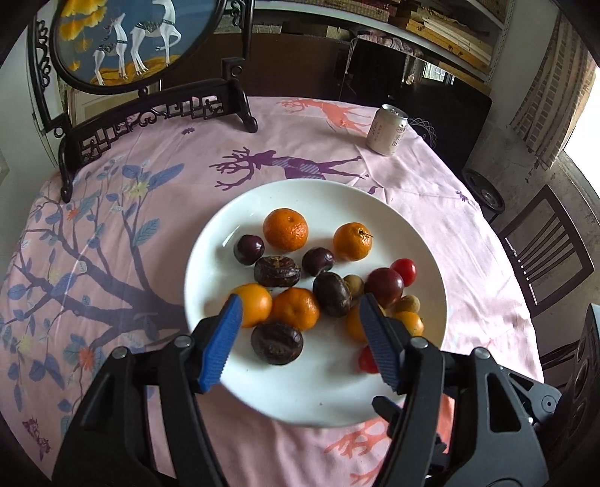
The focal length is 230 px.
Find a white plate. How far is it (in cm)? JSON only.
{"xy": [319, 389], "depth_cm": 16.3}
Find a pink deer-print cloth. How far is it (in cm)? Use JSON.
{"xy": [130, 268], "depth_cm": 20.2}
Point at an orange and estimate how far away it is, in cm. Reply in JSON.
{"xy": [284, 225], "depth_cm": 21.7}
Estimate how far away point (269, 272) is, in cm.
18.8
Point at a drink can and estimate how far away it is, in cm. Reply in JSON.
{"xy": [388, 127], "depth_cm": 36.2}
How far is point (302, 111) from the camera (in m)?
0.471
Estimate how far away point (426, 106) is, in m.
1.591
